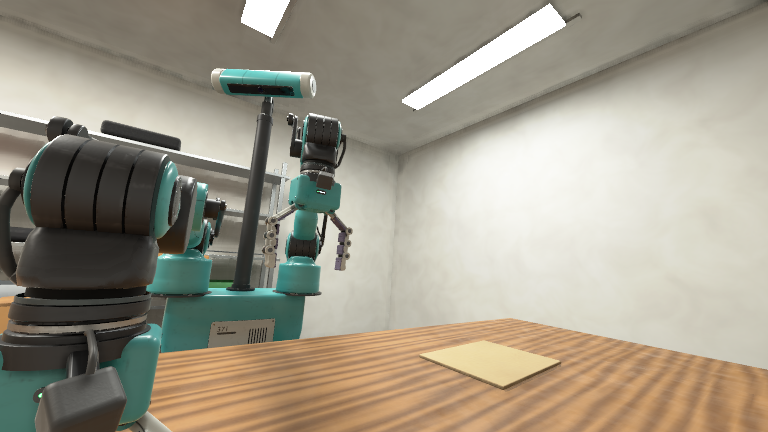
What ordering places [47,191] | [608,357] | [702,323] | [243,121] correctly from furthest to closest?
[243,121] → [702,323] → [608,357] → [47,191]

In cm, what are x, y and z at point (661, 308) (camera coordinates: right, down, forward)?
(214.7, 71.6, 221.7)

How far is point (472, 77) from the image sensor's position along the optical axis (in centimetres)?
295.2

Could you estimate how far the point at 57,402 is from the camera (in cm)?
12.0

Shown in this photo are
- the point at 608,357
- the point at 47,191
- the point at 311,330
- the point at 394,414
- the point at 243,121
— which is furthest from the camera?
the point at 311,330

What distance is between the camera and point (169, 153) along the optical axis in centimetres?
287.4

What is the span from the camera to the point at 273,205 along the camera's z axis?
3735 millimetres

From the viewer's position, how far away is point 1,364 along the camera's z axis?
0.149 meters

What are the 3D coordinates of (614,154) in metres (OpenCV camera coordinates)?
(2.102, -0.561, 2.613)

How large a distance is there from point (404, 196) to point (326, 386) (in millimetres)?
4542

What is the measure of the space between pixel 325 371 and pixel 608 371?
682 millimetres

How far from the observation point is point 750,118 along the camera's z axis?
2.003m

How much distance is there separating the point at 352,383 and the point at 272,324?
18.76 inches

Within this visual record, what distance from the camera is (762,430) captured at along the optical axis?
0.459 meters

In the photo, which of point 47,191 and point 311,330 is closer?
point 47,191

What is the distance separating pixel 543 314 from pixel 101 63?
17.159ft

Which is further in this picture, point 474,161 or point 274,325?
point 474,161

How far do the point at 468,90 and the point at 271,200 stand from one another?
2.754 meters

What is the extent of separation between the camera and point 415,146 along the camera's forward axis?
486.7cm

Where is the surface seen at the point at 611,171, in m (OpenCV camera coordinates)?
(2.073, -0.406, 2.612)

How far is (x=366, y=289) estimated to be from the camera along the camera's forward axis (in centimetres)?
461.6

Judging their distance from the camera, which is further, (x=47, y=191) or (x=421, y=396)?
(x=421, y=396)

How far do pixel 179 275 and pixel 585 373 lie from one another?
1057 mm
